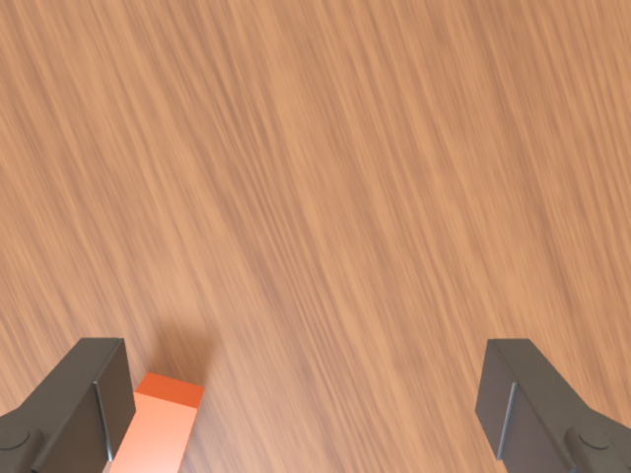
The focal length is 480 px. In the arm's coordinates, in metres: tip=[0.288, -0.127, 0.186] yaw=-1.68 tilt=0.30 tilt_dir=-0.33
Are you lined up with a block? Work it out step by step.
Block: at (159, 426)
Going straight down, the gripper lands at: (290, 275)
Offset right in the picture ≈ -0.062 m
Offset up in the picture ≈ -0.066 m
Picture right, in the arm's axes = (cos(yaw), sin(yaw)) = (cos(-1.68), sin(-1.68)) = (-0.109, -0.994)
Picture up, in the arm's axes = (-sin(yaw), cos(yaw)) = (0.994, -0.109)
Move = offset right × picture right + offset up × picture up = -0.062 × (-0.109, -0.994) + (-0.066) × (0.994, -0.109) = (-0.059, 0.069) m
Goal = tip + move = (0.288, -0.127) + (-0.059, 0.069) = (0.229, -0.058) m
Length of the move = √((-0.059)² + 0.069²) = 0.091 m
Lined up (within 0.02 m)? 0.091 ≥ 0.02, so no
